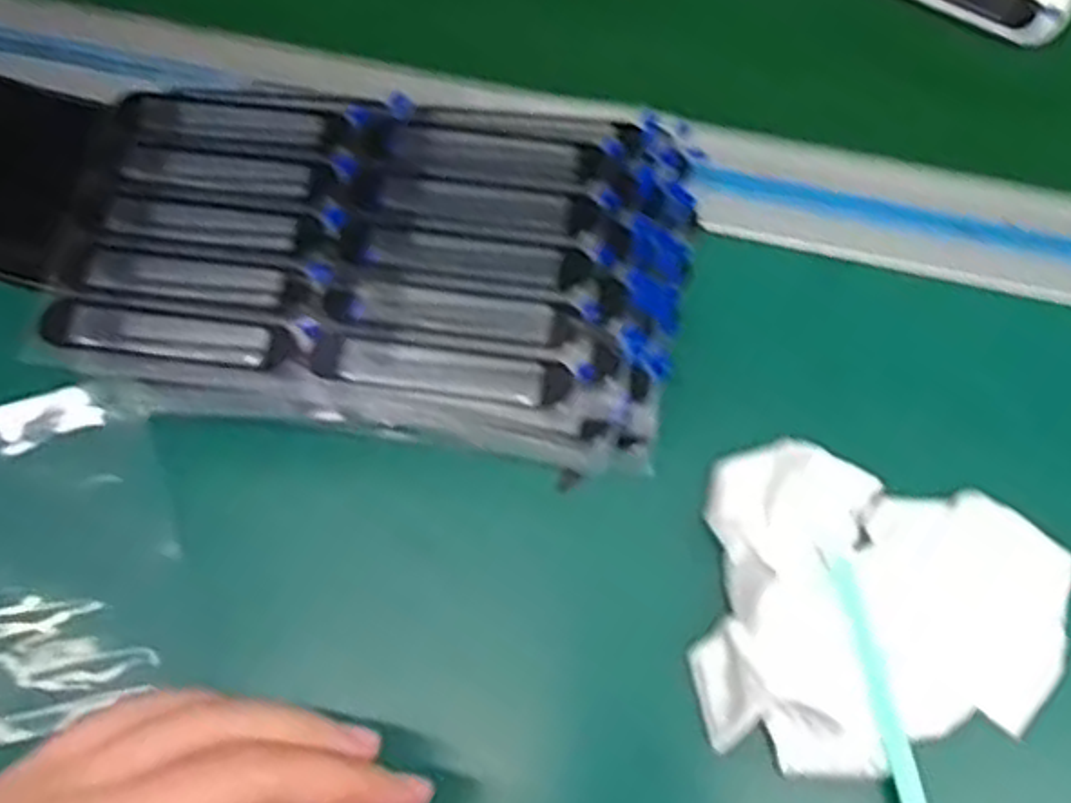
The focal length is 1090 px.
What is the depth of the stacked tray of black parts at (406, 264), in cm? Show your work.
Opposite edges: (71, 213), (681, 307)
Physical size ≈ 20.6 cm
Size in the image = √((681 - 71)² + (307 - 213)²) = 617 px
Depth = focal length × physical size / size in the image = 1090 × 20.6 / 617 = 36.4 cm
